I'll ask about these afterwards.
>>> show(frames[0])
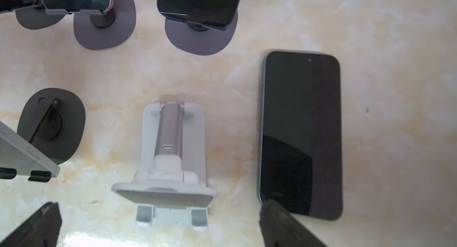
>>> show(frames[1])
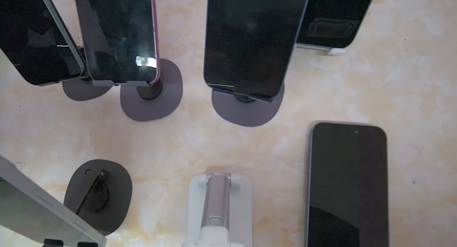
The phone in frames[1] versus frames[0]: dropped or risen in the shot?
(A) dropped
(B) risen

(A)

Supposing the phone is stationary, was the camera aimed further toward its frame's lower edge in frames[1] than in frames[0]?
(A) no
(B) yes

(A)

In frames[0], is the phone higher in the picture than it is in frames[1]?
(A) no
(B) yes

(B)

